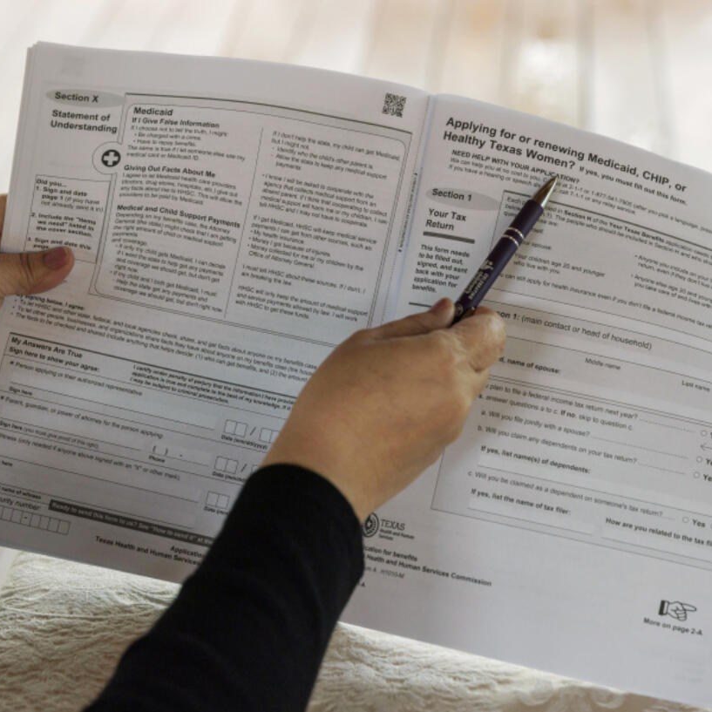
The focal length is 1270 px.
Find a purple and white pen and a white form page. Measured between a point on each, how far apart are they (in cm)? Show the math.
Purple and white pen: at (503, 251), depth ≈ 65.7 cm
White form page: at (595, 413), depth ≈ 67.0 cm
Difference across the image ≈ 9.8 cm
Depth difference = 67.0 - 65.7 = 1.3 cm
Total distance = √(difference across the image² + depth difference²) = √(9.8² + 1.3²) = 9.9 cm
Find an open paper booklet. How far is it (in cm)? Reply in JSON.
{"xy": [345, 249], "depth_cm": 67.5}
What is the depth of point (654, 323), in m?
0.679
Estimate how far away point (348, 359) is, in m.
0.594
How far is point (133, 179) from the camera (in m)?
0.689
